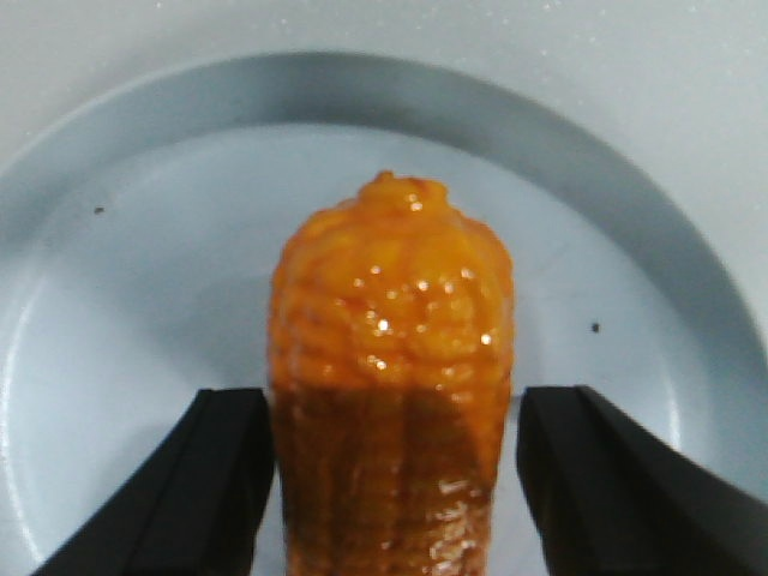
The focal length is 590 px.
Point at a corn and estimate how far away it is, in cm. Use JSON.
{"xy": [390, 309], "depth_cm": 9.2}
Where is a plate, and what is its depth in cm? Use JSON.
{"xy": [150, 213], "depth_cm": 12.6}
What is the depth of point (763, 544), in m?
0.067
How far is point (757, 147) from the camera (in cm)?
12.4
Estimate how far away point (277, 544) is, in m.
0.143
